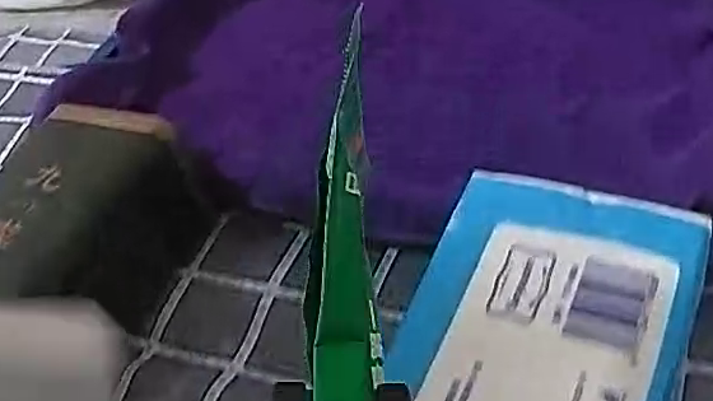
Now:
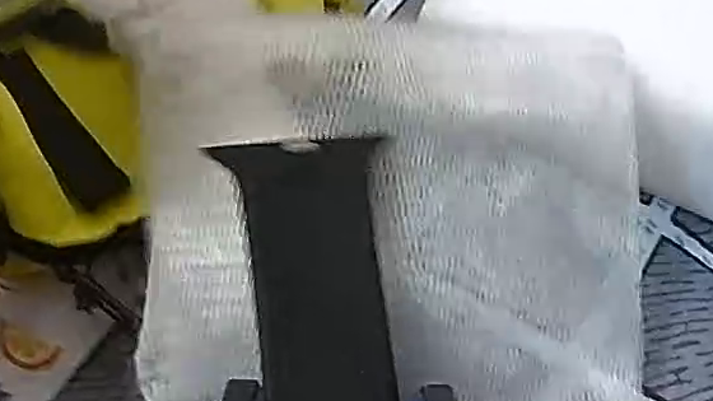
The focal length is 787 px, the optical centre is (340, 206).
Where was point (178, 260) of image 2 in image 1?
out of view
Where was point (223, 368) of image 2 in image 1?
out of view
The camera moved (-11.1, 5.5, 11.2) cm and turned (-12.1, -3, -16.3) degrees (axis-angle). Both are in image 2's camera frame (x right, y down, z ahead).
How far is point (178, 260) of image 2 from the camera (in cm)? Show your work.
Same point in image 1: out of view, so can't triangulate
Estimated depth ≈ 13.3 cm
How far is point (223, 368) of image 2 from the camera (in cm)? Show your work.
Same point in image 1: out of view, so can't triangulate
Estimated depth ≈ 13.0 cm
